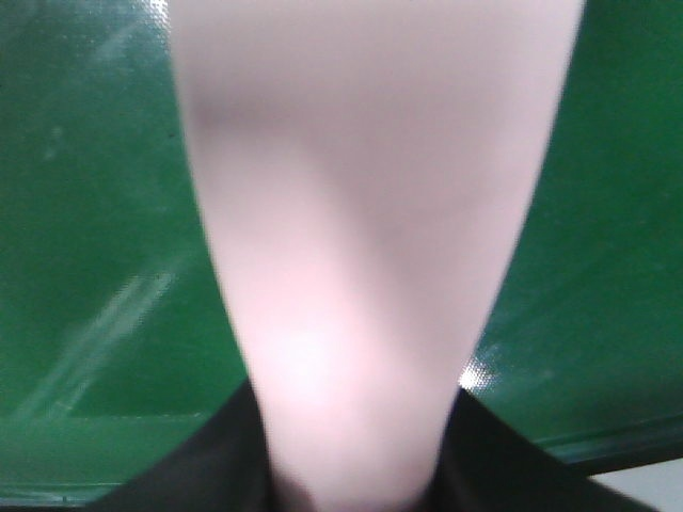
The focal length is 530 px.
depth of the spot at pixel <518, 112>
No need to be exact. Tell me briefly.
Approximately 128 millimetres.
Depth of the spot at pixel <122, 440> minus depth of the spot at pixel <601, 107>? No need to be exact. Tell me briefly.
Roughly 51 millimetres.
Give me the depth of the spot at pixel <356, 312>. No need to be exact. Tell me briefly.
It's roughly 74 millimetres from the lens.
Range to the spot at pixel <172, 284>? No need to be exact. Tell me briefly.
I'd estimate 169 millimetres.
Please report the distance between the lens and the spot at pixel <137, 92>. No need to be exact. Tell me briefly.
Estimated at 145 millimetres.
